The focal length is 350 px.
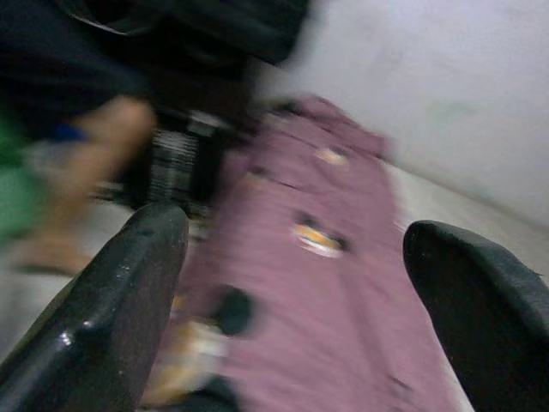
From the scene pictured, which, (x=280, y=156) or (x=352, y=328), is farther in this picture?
(x=280, y=156)

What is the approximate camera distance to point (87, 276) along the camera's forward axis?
6.2 centimetres

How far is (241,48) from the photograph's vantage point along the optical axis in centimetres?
94.2

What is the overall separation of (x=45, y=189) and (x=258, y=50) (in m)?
0.678

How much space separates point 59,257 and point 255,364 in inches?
28.21

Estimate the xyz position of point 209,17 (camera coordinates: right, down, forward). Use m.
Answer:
(-0.174, -0.499, 0.907)

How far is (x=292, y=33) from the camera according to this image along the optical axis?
0.955m

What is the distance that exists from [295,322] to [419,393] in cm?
22.8

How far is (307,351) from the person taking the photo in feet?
1.775

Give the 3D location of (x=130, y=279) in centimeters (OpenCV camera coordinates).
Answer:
(-2.7, 1.3, 6.4)

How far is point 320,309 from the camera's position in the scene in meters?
0.623

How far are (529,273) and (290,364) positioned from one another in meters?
0.497

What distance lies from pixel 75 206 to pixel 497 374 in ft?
3.360

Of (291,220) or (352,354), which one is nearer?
(352,354)

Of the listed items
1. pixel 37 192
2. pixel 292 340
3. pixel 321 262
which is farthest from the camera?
pixel 37 192

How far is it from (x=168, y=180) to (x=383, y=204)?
76.3cm

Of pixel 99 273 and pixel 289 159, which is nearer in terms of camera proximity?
pixel 99 273

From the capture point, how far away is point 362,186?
1.058 meters

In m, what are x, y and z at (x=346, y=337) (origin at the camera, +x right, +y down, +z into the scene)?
(0.120, 0.223, 0.594)

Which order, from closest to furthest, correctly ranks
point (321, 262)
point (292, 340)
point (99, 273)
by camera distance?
point (99, 273), point (292, 340), point (321, 262)

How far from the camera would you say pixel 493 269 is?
68 mm

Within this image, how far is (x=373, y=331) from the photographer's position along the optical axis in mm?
629

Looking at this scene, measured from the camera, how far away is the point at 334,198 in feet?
3.128
